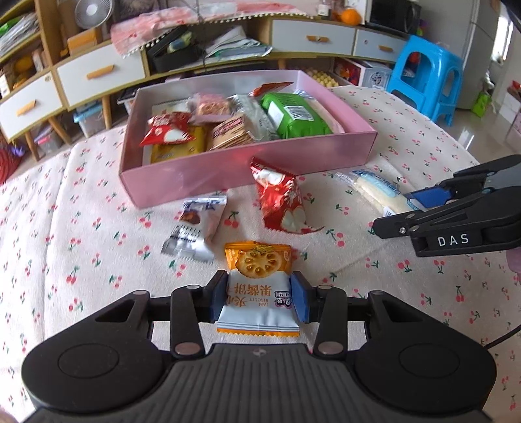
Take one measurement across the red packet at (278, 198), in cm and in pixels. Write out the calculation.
Real span ≈ 3.4 cm
Endpoints: (261, 208), (298, 187)
Apparent span = √((298 - 261)² + (208 - 187)²) = 43 px
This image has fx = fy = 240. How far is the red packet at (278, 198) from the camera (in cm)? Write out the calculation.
Depth = focal length · real span / apparent span = 240 · 3.4 / 43 = 19.0 cm
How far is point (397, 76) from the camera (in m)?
1.00
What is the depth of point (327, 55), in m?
0.97
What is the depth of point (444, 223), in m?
0.11
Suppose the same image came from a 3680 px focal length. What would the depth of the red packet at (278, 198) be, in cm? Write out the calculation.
Depth = focal length · real span / apparent span = 3680 · 3.4 / 43 = 291.0 cm
